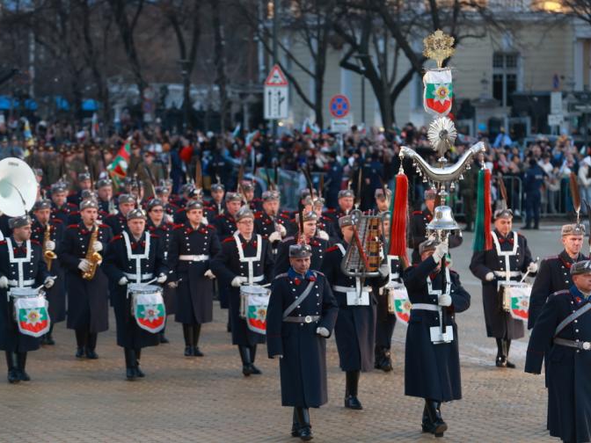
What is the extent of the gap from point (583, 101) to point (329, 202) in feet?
21.9

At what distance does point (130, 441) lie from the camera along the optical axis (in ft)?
40.6

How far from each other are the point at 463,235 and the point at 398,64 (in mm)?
30902

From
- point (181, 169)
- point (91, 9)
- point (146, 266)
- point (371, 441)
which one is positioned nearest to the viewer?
point (371, 441)

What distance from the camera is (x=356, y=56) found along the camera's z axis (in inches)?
1614

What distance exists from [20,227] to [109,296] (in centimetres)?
290

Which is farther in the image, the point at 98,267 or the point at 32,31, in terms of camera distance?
the point at 32,31

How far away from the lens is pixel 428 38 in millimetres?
13049

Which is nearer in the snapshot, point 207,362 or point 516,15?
point 207,362

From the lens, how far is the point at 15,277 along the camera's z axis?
52.0 feet

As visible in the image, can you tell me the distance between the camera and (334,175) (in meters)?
32.3

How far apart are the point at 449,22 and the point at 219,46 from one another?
332 inches

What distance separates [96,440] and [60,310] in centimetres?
572

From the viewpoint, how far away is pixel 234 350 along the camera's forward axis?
1746cm

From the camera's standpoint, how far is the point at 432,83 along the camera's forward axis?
13.0 metres

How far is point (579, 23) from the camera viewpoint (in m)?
57.1

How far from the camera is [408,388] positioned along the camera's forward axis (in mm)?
12631

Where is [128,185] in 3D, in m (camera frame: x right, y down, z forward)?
(-2.98, -0.64, 25.81)

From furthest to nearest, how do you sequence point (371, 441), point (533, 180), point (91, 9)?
point (91, 9)
point (533, 180)
point (371, 441)

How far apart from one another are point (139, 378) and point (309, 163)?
791 inches

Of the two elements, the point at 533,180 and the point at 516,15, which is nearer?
the point at 533,180

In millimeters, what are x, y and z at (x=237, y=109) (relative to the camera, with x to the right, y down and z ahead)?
(-2403, -4679, 60090)

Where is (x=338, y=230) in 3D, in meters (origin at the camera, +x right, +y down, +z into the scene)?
(0.55, 0.12, 18.46)
